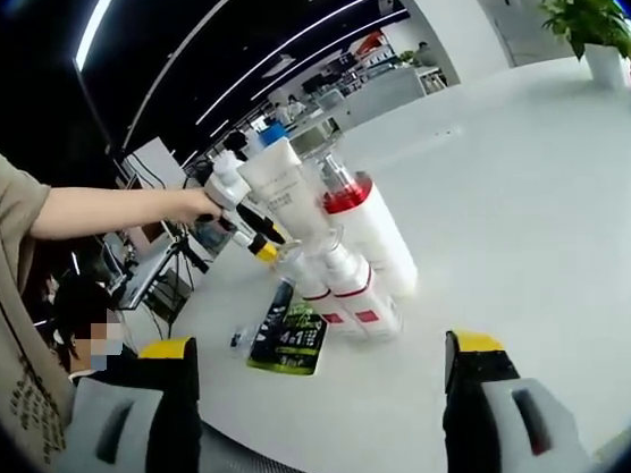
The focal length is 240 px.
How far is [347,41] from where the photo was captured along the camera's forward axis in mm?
3347

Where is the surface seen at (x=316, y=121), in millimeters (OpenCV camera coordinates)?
(1, -1312, 2514)

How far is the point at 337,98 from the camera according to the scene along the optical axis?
2.836m

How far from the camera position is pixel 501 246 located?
0.613 feet

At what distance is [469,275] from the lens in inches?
7.60

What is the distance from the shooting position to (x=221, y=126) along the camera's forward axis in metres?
4.360

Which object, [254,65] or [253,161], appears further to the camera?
[254,65]

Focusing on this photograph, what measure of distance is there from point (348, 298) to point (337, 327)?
52 millimetres

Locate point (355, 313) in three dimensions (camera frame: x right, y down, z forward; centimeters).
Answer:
(3.1, 5.9, 17.5)

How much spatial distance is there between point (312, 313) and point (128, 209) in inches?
12.37

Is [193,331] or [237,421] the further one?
[193,331]

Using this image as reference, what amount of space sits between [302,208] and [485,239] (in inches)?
7.60

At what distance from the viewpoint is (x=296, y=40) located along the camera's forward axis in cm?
318.9

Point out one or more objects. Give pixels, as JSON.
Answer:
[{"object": "potted green plant", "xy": [586, 15]}, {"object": "white counter", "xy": [549, 187]}]

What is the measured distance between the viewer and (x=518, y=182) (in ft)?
0.729

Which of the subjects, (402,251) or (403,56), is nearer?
(402,251)

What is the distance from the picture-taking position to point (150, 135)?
3.256 meters

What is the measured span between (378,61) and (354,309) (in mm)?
4838
